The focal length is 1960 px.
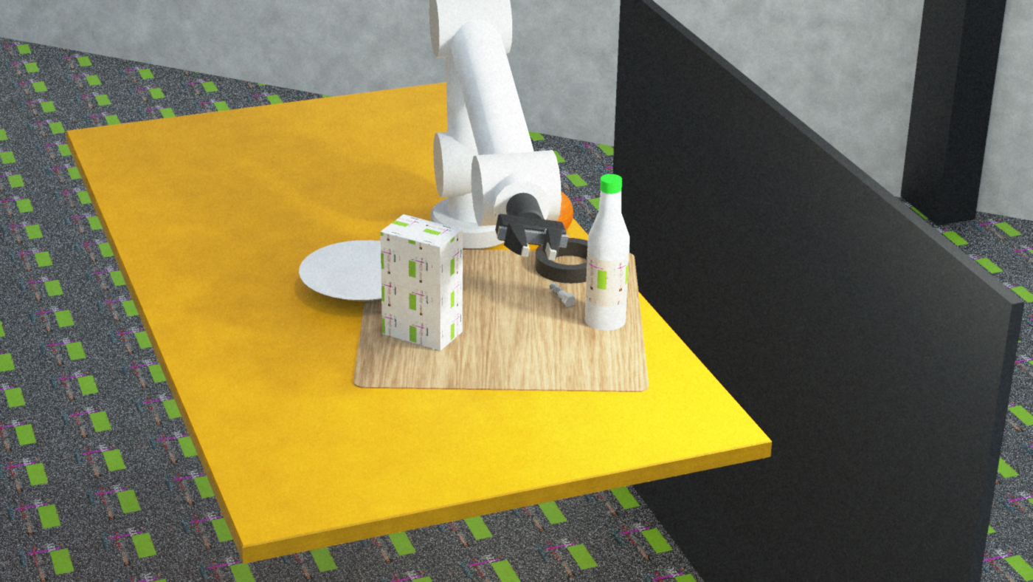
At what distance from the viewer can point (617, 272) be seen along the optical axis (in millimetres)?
2832

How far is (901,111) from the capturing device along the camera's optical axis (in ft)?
17.201

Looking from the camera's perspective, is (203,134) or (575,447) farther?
(203,134)

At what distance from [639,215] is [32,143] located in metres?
2.379

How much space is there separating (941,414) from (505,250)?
0.718 meters

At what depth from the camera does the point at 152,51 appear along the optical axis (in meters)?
6.083

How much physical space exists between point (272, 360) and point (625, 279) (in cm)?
52.1

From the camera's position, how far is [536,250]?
9.975 ft

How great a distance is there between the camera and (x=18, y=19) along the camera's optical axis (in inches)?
245.10

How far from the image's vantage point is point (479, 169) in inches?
109.01

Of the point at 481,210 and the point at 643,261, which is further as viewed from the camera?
the point at 643,261

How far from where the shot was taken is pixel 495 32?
9.732 feet

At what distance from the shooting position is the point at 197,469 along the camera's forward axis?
13.566ft

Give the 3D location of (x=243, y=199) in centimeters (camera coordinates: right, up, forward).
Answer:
(-45.0, 15.1, 324.1)

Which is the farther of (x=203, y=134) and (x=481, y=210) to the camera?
(x=203, y=134)

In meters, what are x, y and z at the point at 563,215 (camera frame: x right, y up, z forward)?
(0.074, 0.119, 3.098)

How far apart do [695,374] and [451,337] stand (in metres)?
0.355
